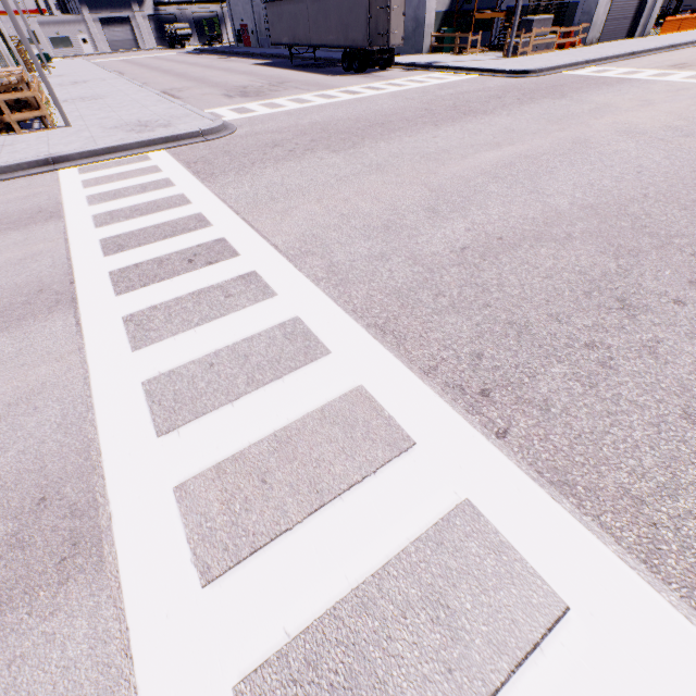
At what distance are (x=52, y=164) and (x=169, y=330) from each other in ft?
31.7

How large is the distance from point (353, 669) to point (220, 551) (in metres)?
1.13

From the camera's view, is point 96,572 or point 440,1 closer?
point 96,572

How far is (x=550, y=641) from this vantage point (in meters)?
2.04

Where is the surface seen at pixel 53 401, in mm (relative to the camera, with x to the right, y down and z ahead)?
(-3015, 552, 3566)

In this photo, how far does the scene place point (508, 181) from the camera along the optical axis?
740 cm

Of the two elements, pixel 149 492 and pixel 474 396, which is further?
pixel 474 396

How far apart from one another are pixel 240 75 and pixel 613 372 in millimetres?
31134

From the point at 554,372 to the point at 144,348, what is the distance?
4.52 metres

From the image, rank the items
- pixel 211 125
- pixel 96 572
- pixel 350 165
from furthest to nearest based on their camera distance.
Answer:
1. pixel 211 125
2. pixel 350 165
3. pixel 96 572

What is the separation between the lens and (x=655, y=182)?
696cm

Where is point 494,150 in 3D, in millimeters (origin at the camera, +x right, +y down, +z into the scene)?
(3786, -5109, 9008)

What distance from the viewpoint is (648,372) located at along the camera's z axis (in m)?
3.45

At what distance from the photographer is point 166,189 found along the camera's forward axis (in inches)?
318

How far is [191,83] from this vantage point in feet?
76.1

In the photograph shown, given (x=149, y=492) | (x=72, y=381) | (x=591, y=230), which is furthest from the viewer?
(x=591, y=230)

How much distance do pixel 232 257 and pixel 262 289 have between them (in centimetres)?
118

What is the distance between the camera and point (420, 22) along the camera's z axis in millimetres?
25812

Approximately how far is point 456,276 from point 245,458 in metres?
3.61

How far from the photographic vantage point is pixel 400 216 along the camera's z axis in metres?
6.37

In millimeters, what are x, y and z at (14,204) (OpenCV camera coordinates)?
(-7532, -3231, 7863)

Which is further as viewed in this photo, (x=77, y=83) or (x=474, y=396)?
(x=77, y=83)

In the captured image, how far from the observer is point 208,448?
308 centimetres
